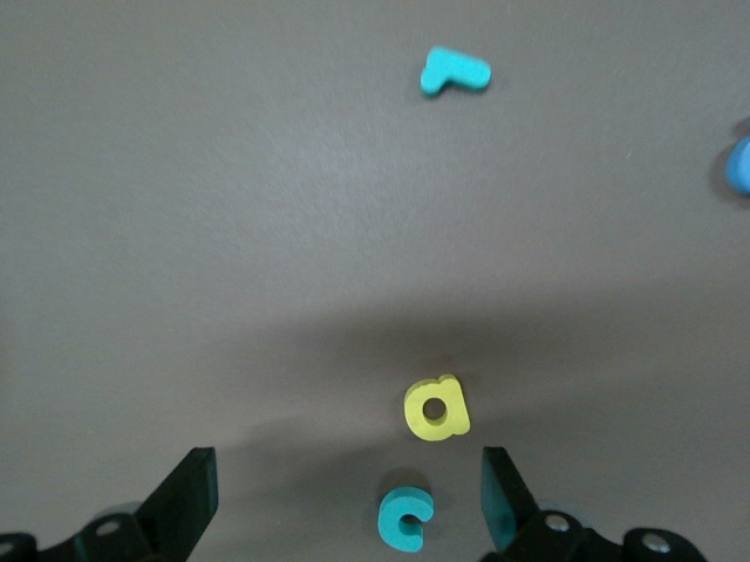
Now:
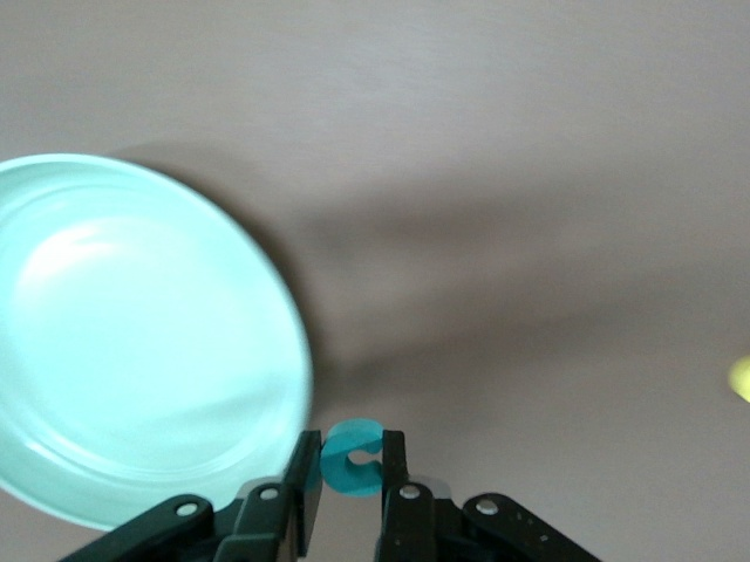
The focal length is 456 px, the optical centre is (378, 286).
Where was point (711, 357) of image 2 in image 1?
[375, 380]
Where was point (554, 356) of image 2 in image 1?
[195, 370]
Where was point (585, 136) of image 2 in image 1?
[208, 118]
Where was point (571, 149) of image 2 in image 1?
[194, 131]
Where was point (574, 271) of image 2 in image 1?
[209, 266]
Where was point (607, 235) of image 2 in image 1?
[241, 227]
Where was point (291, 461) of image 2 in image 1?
on the gripper
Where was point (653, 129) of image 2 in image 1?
[277, 114]
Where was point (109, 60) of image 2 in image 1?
out of view
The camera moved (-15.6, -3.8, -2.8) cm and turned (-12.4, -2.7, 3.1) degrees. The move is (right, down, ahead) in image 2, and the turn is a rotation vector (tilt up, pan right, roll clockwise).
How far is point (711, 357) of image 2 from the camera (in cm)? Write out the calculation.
Same point in image 1: (375, 380)
Lens distortion: small
With the camera's turn undone = (375, 380) rotated by (12.4, 2.7, -3.1) degrees = (399, 280)
Disparity in x = 399 - 711 = -312 px
Pixels from centre = 399 - 378 = 21 px
Depth = (focal length * move right - pixels from centre * move ahead) / disparity = (456 * (-15.6) - 21 * (-2.8)) / (-312) = (-7113.6 - (-58.8)) / (-312) = -7054.8 / (-312) = 22.6 cm
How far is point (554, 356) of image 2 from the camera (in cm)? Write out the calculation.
Same point in image 1: (195, 370)
Lens distortion: small
With the camera's turn undone = (195, 370) rotated by (12.4, 2.7, -3.1) degrees = (225, 279)
Disparity in x = 225 - 554 = -329 px
Pixels from centre = 225 - 378 = -153 px
Depth = (focal length * move right - pixels from centre * move ahead) / disparity = (456 * (-15.6) - (-153) * (-2.8)) / (-329) = (-7113.6 - 428.4) / (-329) = -7542 / (-329) = 22.9 cm
